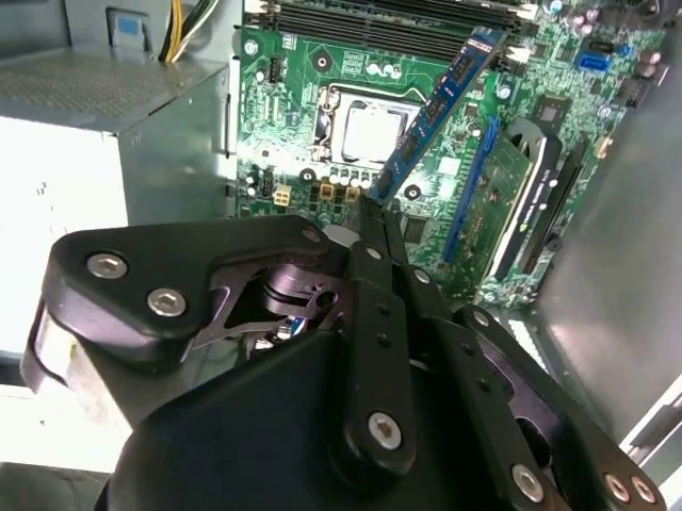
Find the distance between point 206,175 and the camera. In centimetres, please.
25.5
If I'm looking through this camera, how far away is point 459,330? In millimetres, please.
103
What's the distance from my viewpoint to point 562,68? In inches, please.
10.0
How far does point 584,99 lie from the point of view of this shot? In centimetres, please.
26.2
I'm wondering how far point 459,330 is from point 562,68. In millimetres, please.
225
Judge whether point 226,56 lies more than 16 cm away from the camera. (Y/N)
Y
